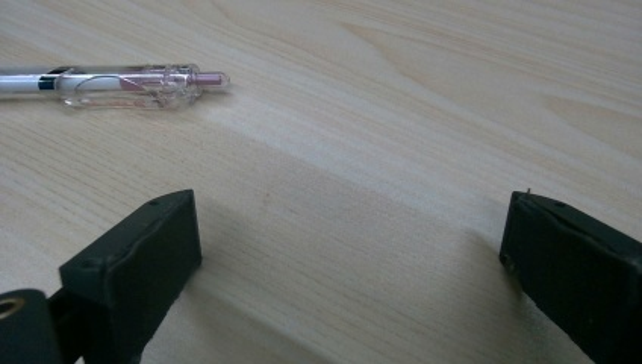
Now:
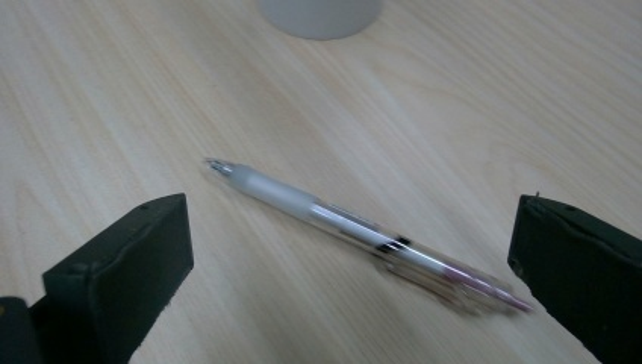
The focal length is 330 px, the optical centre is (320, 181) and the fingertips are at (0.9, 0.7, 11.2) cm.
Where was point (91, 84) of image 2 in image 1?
out of view
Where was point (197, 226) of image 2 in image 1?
out of view
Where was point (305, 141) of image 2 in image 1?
out of view
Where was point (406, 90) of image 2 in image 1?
out of view
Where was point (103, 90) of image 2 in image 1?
out of view
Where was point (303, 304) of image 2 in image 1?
out of view
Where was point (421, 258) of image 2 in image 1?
[89, 79]
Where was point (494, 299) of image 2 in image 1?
[176, 83]
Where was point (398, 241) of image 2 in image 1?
[51, 73]
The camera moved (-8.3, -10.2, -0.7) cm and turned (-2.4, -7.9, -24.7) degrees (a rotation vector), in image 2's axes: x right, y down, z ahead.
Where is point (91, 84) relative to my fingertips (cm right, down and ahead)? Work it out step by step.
In image 1: out of view, so can't triangulate
Depth ≈ 17.0 cm
Right of the camera = (x - centre x) * depth / focal length = (91 - 320) * 17.0 / 330 = -11.8 cm
Down from the camera = (y - centre y) * depth / focal length = (84 - 181) * 17.0 / 330 = -5.0 cm
Offset = (right, down, depth) - fingertips = (-11.8, -5.0, 17.0) - (0.9, 0.7, 11.2) = (-12.7, -5.7, 5.8) cm
Is that point where the fingertips would close? no
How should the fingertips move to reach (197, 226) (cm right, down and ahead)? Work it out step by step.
In image 1: out of view, so can't triangulate
Depth ≈ 14.2 cm
Right of the camera = (x - centre x) * depth / focal length = (197 - 320) * 14.2 / 330 = -5.3 cm
Down from the camera = (y - centre y) * depth / focal length = (226 - 181) * 14.2 / 330 = 1.9 cm
Offset = (right, down, depth) - fingertips = (-5.3, 1.9, 14.2) - (0.9, 0.7, 11.2) = (-6.2, 1.2, 3.0) cm
Is that point where the fingertips would close? no
